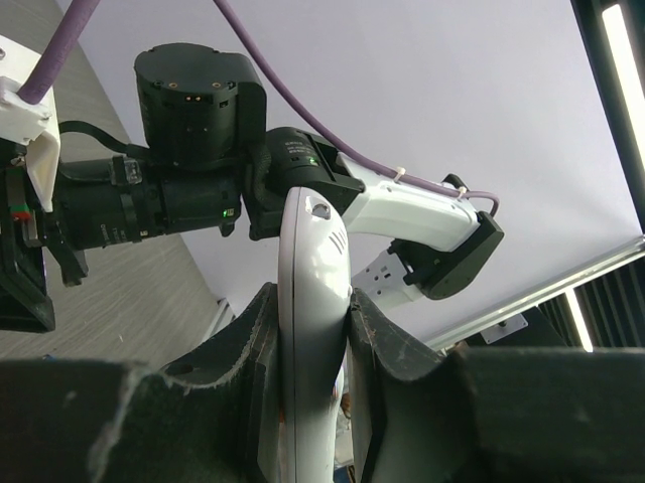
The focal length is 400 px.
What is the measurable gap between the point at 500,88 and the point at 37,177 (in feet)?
2.794

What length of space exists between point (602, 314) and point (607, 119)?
2.420 m

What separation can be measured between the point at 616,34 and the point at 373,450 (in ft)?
8.207

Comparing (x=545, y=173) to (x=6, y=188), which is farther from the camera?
(x=545, y=173)

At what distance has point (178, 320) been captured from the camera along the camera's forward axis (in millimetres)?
600

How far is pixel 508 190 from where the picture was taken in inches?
33.65

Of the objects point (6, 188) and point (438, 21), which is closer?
point (6, 188)

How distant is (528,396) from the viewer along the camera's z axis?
0.032 m

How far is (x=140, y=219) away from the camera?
0.250m

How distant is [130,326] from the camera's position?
469mm

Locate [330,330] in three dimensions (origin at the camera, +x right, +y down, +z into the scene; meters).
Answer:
(0.002, 0.023, 0.106)

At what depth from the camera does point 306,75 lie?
2.551 feet

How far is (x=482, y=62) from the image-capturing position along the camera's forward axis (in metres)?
0.800

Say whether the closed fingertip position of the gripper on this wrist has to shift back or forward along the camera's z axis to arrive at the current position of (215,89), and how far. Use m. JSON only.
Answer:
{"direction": "forward", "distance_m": 0.059}

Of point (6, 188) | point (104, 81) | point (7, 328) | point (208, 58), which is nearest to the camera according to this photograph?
point (6, 188)

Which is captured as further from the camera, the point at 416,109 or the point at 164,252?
the point at 416,109

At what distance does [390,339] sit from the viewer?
0.091 m

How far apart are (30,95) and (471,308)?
0.899 metres

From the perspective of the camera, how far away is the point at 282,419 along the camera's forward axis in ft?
0.362

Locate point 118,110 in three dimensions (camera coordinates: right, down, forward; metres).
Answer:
(-0.387, -0.252, 0.740)

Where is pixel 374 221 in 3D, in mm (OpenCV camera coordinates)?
(45, -19, 349)

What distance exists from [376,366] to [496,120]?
87.7 centimetres

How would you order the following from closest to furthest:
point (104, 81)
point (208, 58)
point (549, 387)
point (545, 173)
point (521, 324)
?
point (549, 387) < point (208, 58) < point (104, 81) < point (545, 173) < point (521, 324)

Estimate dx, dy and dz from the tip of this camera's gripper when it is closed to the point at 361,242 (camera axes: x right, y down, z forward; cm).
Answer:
(8.4, -2.2, 69.9)

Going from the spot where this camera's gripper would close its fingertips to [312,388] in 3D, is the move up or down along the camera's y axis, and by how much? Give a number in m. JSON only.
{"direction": "down", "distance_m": 0.021}

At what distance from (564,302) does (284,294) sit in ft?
10.191

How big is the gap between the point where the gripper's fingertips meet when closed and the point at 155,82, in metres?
0.138
